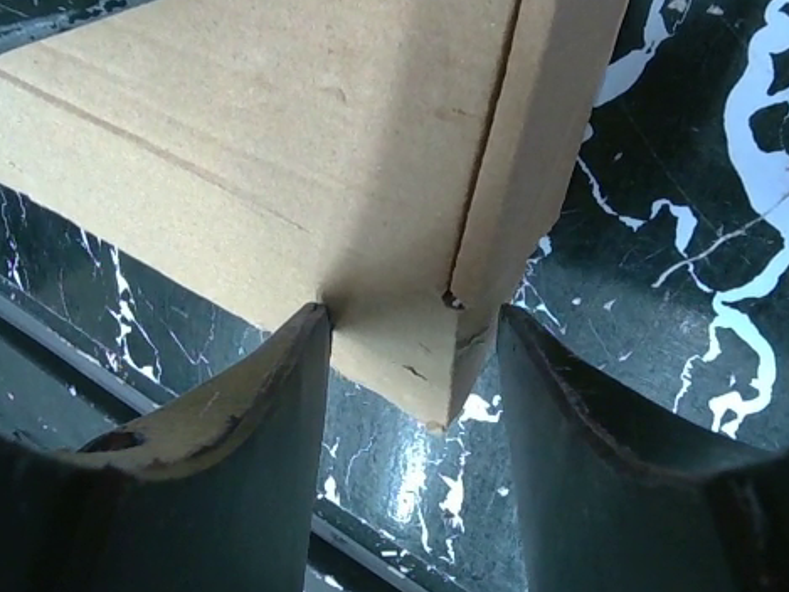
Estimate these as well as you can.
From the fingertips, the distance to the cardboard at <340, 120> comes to 5.2 cm.
